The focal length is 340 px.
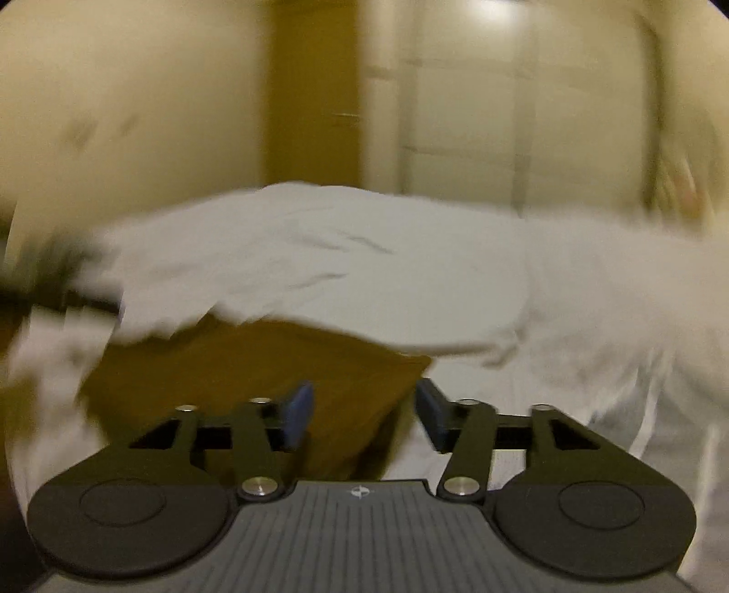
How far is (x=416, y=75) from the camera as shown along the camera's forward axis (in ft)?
5.86

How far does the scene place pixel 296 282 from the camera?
0.49m

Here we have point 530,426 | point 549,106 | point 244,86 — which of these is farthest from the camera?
point 244,86

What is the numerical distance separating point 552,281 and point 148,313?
58.6cm

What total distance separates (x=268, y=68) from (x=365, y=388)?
2.88m

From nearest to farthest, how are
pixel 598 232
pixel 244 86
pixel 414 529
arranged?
pixel 414 529
pixel 598 232
pixel 244 86

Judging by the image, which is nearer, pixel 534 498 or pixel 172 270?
pixel 534 498

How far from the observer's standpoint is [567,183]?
164.3 centimetres

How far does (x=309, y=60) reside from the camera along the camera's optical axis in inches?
78.72

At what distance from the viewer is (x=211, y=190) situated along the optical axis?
6.954ft

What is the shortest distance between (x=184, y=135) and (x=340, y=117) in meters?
1.09

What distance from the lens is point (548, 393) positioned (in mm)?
285

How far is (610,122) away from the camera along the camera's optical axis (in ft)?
4.48

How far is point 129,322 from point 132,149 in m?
1.87

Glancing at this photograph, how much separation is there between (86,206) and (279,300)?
1.85m

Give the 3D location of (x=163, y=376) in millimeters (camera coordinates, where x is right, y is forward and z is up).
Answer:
(-175, 252, -56)

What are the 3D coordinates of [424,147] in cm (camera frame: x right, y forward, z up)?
(38.3, 198.9, 106.1)

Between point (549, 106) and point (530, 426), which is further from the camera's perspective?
point (549, 106)

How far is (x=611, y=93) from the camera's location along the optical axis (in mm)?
1284

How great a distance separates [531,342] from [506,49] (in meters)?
2.10

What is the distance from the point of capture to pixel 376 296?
457mm

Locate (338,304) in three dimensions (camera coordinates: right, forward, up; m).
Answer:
(-0.034, 0.434, 0.009)

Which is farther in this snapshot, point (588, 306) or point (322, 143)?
point (322, 143)
